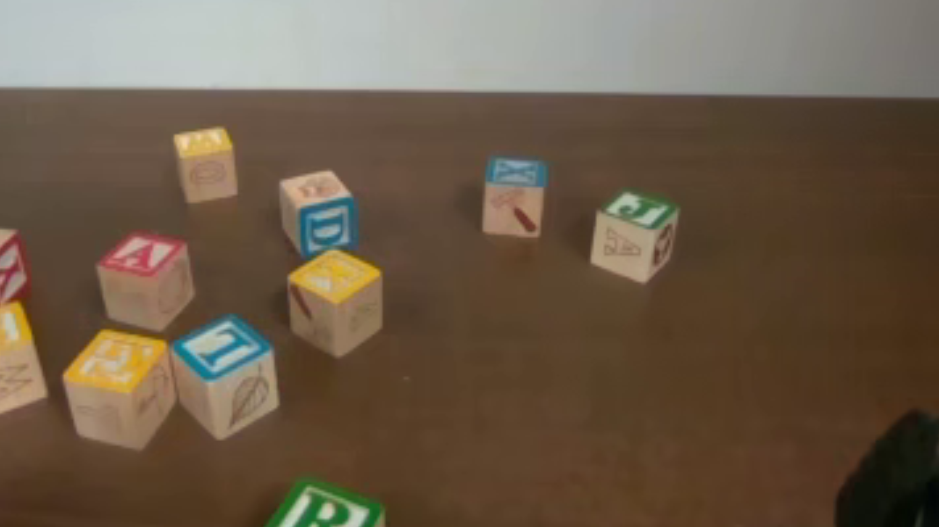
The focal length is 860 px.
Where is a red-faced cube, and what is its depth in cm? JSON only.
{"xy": [143, 267], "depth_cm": 39.0}
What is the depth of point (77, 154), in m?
0.56
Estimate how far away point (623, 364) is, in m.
0.37
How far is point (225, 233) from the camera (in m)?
0.47
